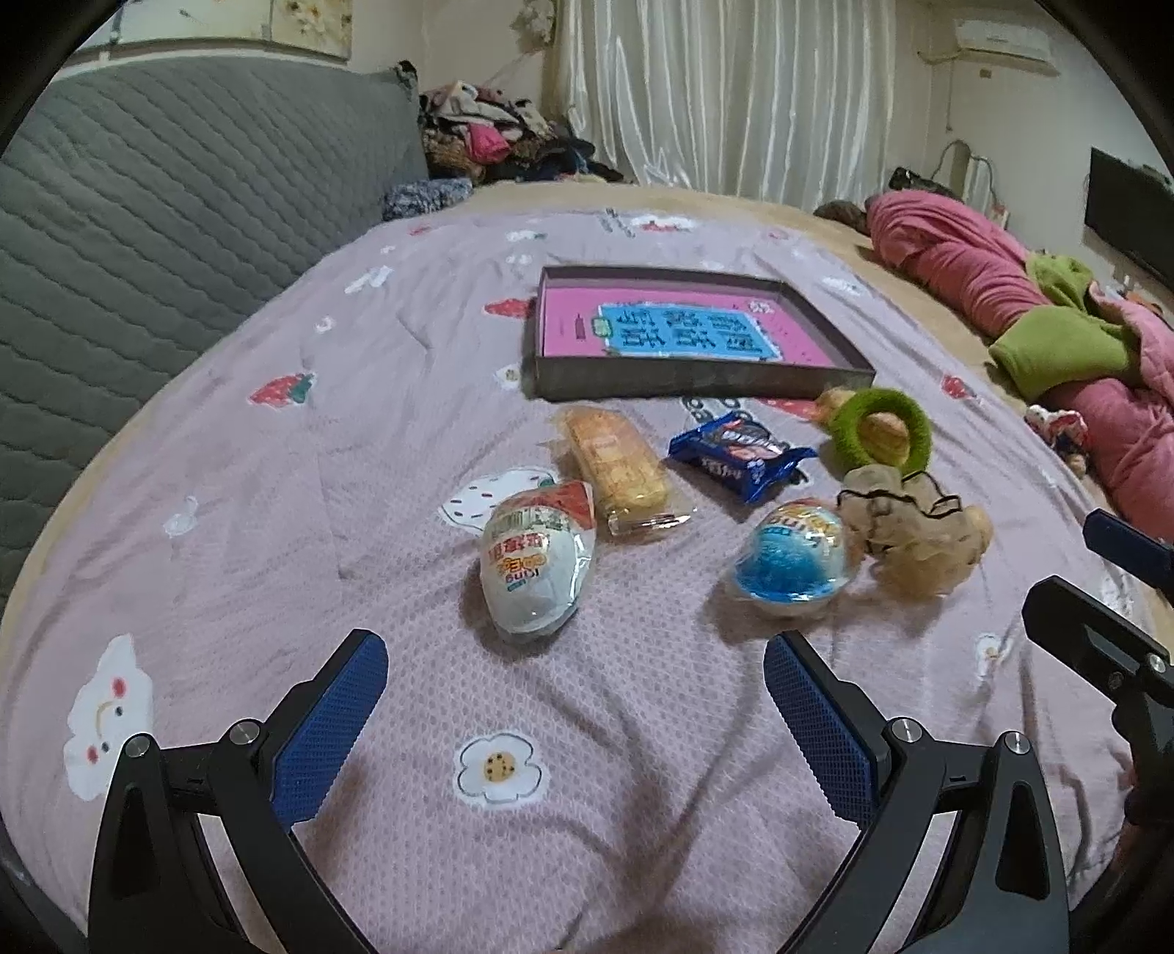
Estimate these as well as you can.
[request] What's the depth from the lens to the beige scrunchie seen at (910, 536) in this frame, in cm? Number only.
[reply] 15.7
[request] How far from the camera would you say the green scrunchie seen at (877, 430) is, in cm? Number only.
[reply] 27.7
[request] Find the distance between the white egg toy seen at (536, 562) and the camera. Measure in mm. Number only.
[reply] 172
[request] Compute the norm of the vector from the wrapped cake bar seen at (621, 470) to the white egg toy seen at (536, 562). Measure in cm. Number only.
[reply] 8.4
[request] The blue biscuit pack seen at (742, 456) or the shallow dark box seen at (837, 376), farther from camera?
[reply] shallow dark box
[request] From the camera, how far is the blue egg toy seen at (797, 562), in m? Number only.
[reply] 0.170
